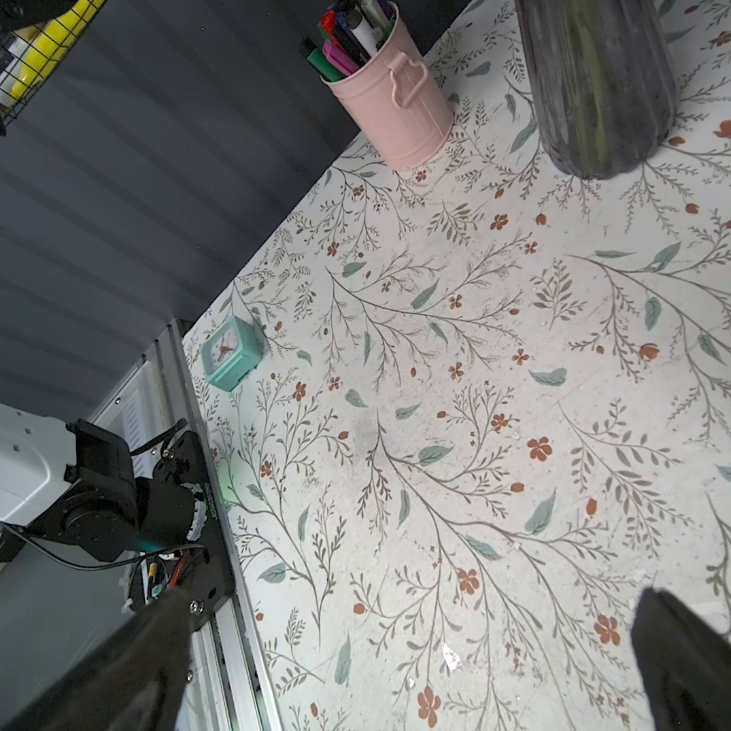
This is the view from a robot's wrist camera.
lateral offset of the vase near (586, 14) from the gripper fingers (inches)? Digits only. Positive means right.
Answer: 3.9
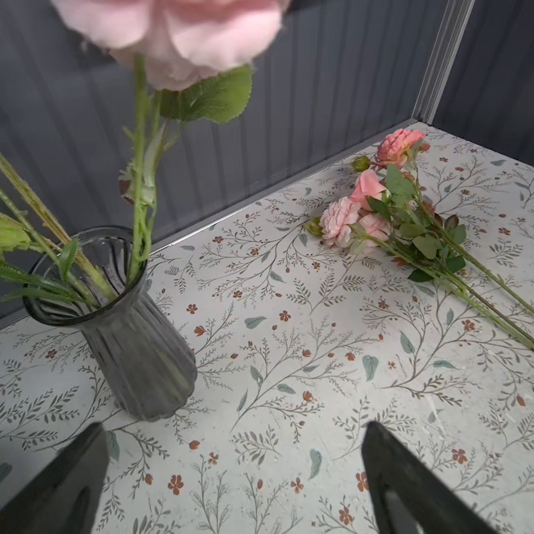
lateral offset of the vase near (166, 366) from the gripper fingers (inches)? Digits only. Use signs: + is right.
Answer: -2.6
